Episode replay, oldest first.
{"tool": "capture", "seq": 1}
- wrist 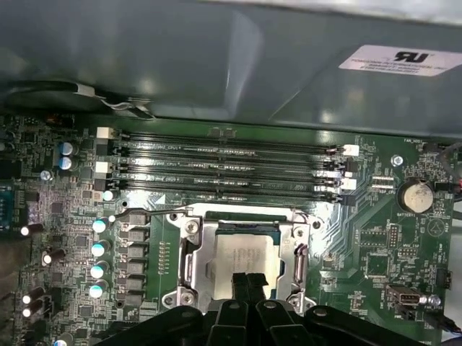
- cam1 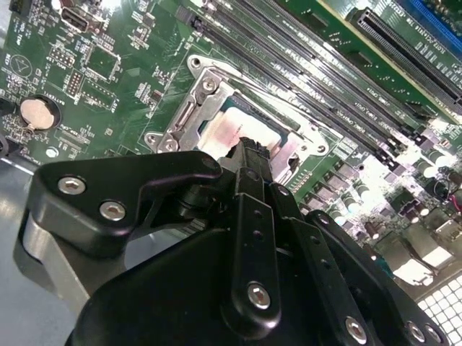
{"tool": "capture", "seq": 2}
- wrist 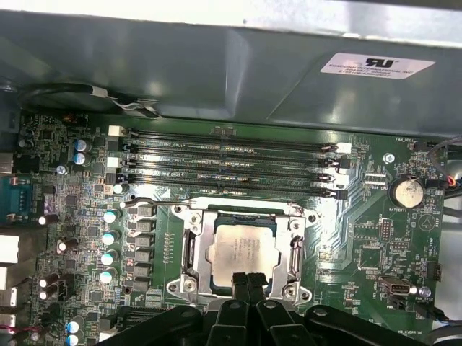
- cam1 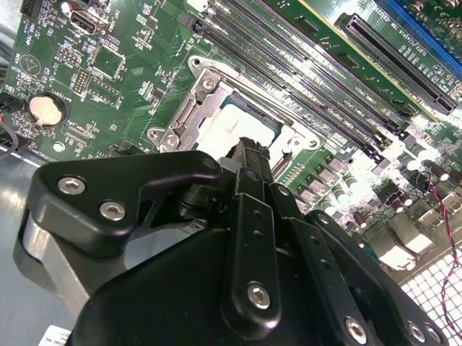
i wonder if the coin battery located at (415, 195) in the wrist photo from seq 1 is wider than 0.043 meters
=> no
